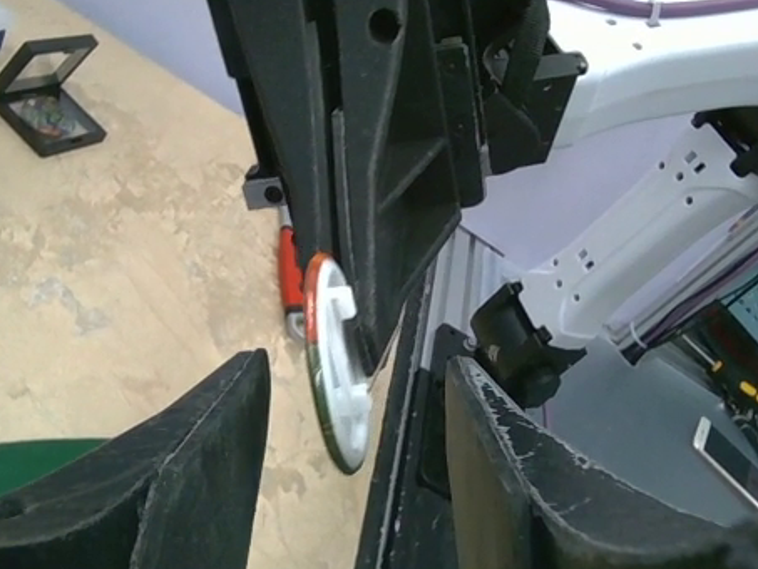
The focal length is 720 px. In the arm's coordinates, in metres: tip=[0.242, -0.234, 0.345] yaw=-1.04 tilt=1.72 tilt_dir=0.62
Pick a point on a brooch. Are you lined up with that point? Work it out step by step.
Brooch: pixel (338, 387)
Spot straight below the gripper: (356, 368)
Error right in the picture ≈ -0.005 m
Error up in the picture ≈ -0.009 m
Picture right, in the arm's axes = (cos(yaw), sin(yaw)) = (cos(-1.04), sin(-1.04)) = (0.506, -0.862)
Picture up, in the arm's axes = (-sin(yaw), cos(yaw)) = (0.862, 0.506)
Move = error right * picture right + error up * picture up = -0.005 * (0.506, -0.862) + (-0.009) * (0.862, 0.506) = (-0.010, 0.000) m
Target = tip + move = (0.242, -0.234) + (-0.010, 0.000) = (0.232, -0.234) m
Length of the move = sqrt((-0.010)^2 + 0.000^2) = 0.010 m
Lined up (within 0.02 m)? 0.010 < 0.02, so yes
